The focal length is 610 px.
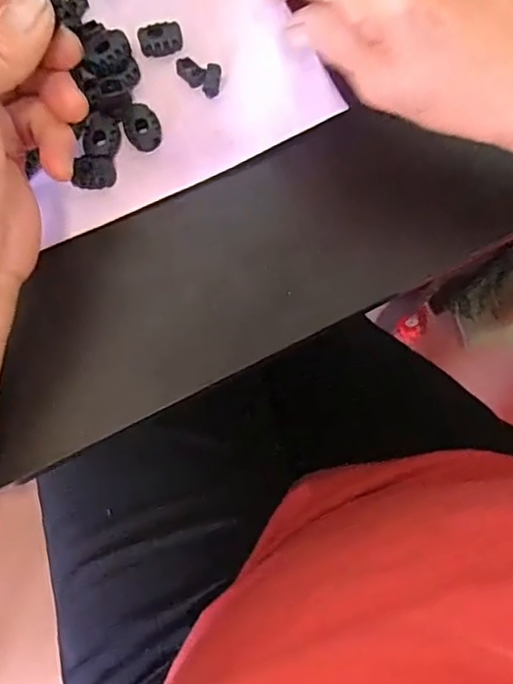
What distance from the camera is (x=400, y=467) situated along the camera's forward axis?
0.382 metres

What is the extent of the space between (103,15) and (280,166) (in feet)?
0.406

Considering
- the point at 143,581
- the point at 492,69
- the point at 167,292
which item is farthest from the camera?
the point at 143,581

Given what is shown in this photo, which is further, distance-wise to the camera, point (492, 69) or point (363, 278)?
point (363, 278)

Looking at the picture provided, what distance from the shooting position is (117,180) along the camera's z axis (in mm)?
290

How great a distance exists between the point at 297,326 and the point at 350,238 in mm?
50

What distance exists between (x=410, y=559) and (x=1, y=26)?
26.8 cm

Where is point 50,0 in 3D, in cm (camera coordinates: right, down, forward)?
(-7.5, -12.5, 21.9)

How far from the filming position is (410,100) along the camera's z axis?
0.231m

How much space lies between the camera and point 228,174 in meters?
0.294

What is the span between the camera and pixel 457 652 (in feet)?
0.683

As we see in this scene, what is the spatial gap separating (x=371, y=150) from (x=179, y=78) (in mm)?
103

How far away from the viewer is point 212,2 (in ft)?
1.017

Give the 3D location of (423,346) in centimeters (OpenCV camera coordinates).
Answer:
(28.1, 0.8, 103.6)

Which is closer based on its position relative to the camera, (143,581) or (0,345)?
(0,345)

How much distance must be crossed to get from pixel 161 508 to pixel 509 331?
0.768 m

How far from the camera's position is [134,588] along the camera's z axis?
366 millimetres

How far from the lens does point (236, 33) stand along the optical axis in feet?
0.998

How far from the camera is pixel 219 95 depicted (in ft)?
0.984

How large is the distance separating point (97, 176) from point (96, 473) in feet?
0.588

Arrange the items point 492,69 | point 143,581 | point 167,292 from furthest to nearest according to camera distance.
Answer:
point 143,581 > point 167,292 > point 492,69

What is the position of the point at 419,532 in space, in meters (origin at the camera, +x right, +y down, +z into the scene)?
(0.076, 0.089, 0.290)

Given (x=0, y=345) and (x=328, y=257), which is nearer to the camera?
(x=0, y=345)
